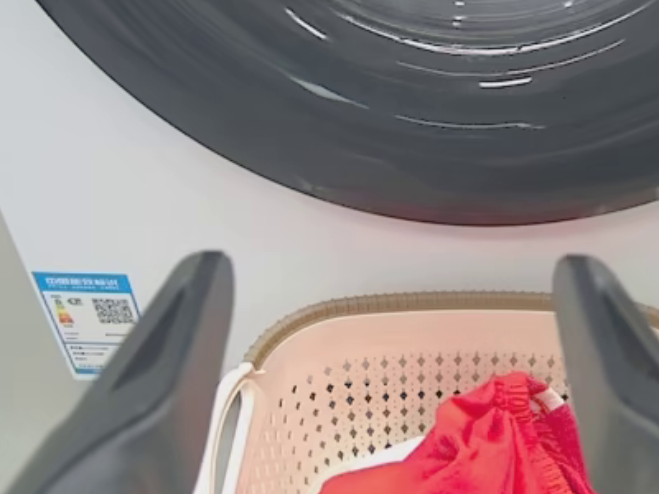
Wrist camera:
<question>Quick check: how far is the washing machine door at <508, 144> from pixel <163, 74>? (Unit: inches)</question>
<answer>roughly 6.9 in</answer>
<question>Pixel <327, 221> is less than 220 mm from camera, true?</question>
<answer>no</answer>
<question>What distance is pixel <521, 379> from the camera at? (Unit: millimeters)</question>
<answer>roughly 472 mm</answer>
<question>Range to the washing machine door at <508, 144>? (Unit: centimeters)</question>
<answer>roughly 40.0 cm</answer>
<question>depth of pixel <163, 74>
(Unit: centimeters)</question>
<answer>roughly 40.9 cm</answer>
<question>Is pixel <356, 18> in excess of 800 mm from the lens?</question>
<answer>no</answer>
